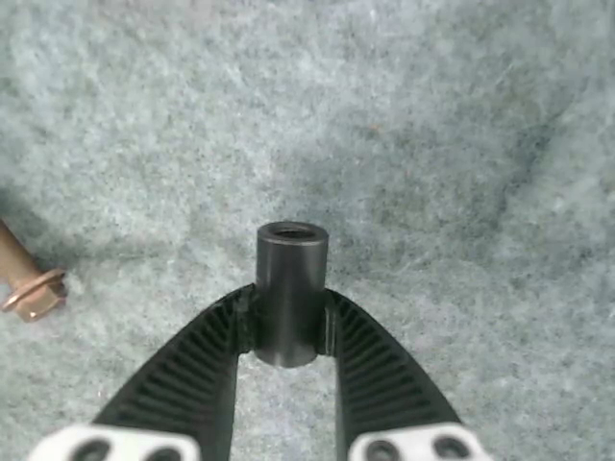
Estimate depth: pixel (34, 96).
A: 0.045 metres B: 0.077 metres C: 0.131 metres
C
Estimate depth: the black sleeve @ (290, 264).
A: 0.110 metres B: 0.077 metres
A
Estimate depth: pixel (388, 324).
A: 0.208 metres B: 0.300 metres C: 0.144 metres D: 0.100 metres
C
Estimate depth: pixel (419, 143).
A: 0.184 metres B: 0.092 metres C: 0.130 metres
C
Estimate depth: pixel (411, 303).
A: 0.236 metres B: 0.394 metres C: 0.142 metres
C
